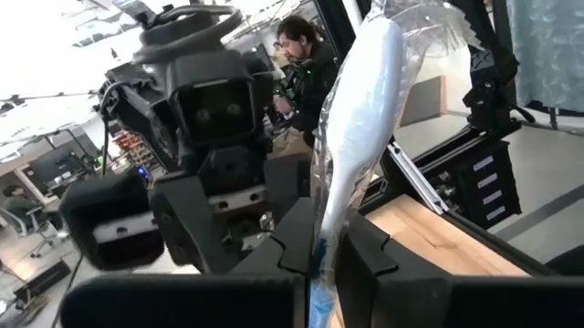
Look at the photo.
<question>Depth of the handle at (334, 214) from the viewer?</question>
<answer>Approximately 7.7 centimeters</answer>
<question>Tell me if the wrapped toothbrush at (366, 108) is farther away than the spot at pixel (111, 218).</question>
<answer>Nope</answer>
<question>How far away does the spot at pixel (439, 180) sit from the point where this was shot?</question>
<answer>Approximately 60.1 centimeters</answer>
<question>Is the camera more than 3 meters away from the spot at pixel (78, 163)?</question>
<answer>Yep</answer>
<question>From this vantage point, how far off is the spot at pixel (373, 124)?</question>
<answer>Approximately 6.6 centimeters</answer>
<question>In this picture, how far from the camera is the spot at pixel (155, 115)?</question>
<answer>Approximately 26.5 centimeters</answer>
